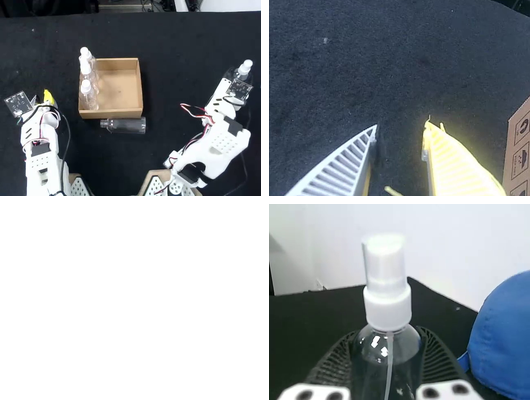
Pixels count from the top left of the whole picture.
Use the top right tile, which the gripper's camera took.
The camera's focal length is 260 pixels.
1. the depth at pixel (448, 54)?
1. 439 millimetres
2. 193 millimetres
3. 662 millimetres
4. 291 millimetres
4.
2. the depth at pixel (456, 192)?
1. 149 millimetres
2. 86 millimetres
2.
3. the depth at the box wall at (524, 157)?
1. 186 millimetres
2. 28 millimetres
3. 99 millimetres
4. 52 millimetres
1.
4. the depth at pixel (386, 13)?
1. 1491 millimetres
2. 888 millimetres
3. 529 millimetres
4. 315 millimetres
4.
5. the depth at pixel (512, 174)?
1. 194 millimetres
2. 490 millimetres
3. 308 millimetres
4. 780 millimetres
1.
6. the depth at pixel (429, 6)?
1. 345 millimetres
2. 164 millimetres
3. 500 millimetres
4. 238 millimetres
1.
